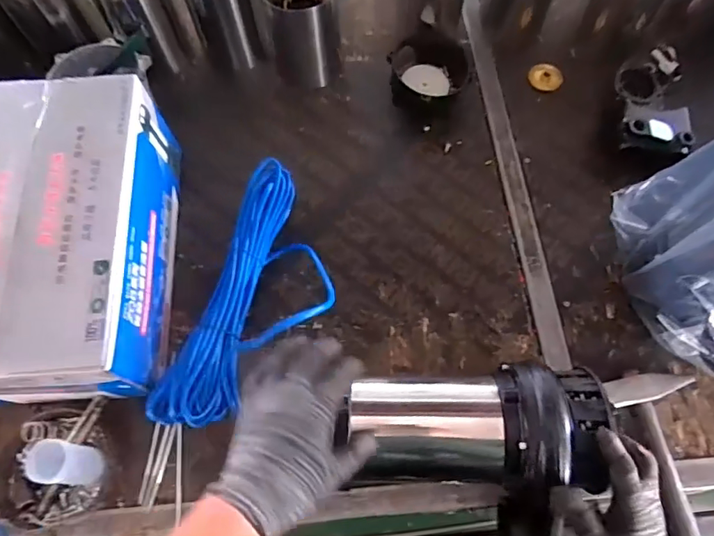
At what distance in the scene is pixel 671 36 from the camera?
891mm

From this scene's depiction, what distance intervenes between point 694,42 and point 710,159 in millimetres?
451

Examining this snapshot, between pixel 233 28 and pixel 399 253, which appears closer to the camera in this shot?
pixel 399 253

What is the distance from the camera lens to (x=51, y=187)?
23.52 inches

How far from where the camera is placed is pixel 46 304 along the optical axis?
54.7 cm

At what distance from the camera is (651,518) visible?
1.616ft

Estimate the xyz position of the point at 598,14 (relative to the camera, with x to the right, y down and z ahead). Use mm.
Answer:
(420, -441, 872)

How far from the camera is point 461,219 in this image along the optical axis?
2.603 feet

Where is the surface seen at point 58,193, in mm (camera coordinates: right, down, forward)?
(-353, -89, 593)

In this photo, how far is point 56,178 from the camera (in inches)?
23.70

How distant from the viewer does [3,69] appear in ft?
2.86

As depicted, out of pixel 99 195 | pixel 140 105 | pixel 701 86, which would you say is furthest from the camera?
pixel 701 86

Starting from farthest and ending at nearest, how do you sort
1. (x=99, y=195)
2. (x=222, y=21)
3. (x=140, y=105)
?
(x=222, y=21) → (x=140, y=105) → (x=99, y=195)

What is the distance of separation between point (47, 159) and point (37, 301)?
0.615 feet

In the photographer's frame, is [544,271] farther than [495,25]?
No

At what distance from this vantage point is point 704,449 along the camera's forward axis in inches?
25.65

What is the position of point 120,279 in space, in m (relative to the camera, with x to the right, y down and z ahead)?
(-0.272, 0.013, 0.576)

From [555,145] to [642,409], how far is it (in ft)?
1.42

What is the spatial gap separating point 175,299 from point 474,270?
444mm

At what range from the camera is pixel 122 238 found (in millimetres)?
590

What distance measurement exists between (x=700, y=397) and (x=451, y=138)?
20.58 inches

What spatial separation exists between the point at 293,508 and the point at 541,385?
0.944ft

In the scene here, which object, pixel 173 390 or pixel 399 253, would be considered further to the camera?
pixel 399 253
